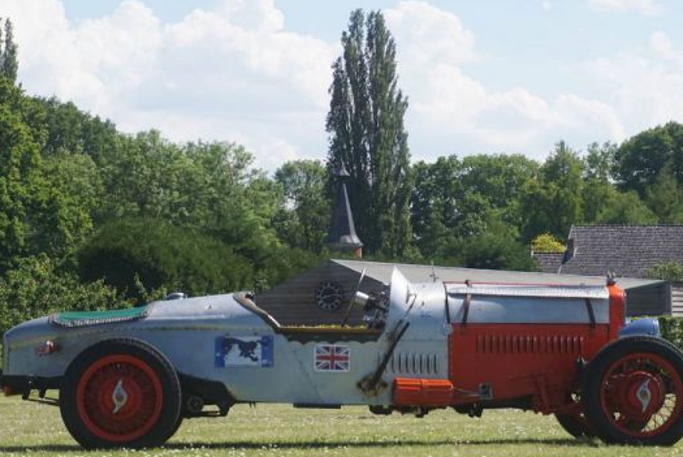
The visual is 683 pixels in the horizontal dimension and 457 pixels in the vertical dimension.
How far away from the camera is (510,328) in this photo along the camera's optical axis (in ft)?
48.0

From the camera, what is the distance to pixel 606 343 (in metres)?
14.7

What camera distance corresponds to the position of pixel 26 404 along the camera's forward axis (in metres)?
28.8

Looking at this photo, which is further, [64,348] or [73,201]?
[73,201]

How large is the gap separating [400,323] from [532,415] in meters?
6.31

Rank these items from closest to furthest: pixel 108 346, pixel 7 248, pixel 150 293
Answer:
pixel 108 346 < pixel 150 293 < pixel 7 248

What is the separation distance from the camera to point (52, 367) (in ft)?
47.5

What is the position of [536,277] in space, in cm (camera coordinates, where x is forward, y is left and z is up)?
(5984, -767, -194)

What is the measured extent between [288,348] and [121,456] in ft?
6.87

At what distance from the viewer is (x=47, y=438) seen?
15715 mm

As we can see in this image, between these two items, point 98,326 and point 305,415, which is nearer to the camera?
point 98,326

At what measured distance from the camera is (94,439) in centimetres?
1394

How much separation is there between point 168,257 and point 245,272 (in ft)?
20.1

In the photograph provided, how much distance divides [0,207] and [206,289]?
14176 millimetres

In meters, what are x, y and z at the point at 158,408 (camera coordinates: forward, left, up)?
(13.95, 1.68, -1.65)

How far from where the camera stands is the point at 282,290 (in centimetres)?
5835

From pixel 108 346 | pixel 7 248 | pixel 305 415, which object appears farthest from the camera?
pixel 7 248

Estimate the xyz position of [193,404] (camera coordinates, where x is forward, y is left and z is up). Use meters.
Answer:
(14.35, 1.40, -1.66)

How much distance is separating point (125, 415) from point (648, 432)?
4847 millimetres

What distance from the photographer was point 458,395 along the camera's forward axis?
14.5 meters

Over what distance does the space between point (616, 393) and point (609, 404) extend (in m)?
0.11

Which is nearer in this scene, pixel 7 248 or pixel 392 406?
pixel 392 406

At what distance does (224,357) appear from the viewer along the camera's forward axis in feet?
47.0
